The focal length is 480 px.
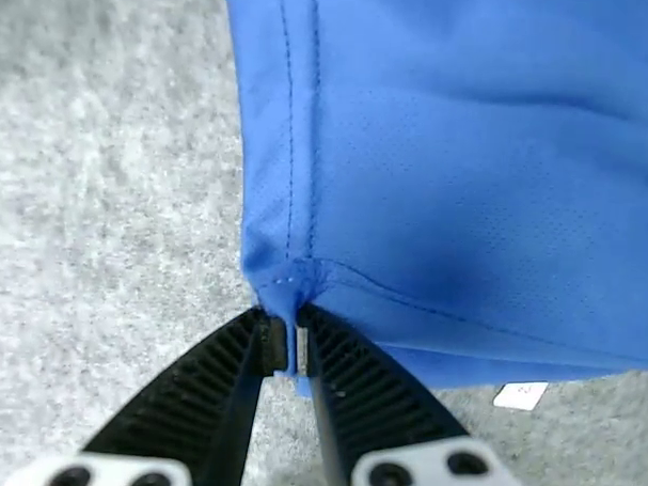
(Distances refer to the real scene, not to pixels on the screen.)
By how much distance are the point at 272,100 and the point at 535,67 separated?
6.2 cm

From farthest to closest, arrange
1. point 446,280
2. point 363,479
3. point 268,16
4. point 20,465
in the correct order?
point 20,465 > point 446,280 > point 268,16 > point 363,479

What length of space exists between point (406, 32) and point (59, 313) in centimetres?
12.8

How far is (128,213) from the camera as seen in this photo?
134 millimetres

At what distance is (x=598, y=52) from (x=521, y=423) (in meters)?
0.122

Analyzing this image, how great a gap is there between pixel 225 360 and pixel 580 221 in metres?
0.097

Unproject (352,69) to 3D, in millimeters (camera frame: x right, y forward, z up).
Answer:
(7, 114, 41)

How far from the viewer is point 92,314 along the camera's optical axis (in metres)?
0.148

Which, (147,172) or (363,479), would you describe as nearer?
(363,479)

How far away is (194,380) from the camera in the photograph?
0.095 metres

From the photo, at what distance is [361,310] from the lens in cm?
13.8

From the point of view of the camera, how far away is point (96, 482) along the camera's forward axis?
6.9 cm

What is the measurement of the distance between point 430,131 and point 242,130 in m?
0.047

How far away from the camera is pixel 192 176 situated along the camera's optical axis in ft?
0.426

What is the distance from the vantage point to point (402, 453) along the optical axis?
0.076 m

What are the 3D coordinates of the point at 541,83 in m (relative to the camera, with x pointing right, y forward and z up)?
(0.051, 0.116, 0.038)

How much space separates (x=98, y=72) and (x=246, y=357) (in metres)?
0.078

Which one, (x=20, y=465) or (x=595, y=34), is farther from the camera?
(x=20, y=465)

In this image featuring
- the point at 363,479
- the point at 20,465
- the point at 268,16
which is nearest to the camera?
the point at 363,479

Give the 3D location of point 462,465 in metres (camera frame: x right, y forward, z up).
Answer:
(0.021, 0.077, -0.034)

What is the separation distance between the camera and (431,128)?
12.0 cm

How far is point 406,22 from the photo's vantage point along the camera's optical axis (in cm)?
10.9

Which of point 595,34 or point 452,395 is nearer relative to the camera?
point 595,34
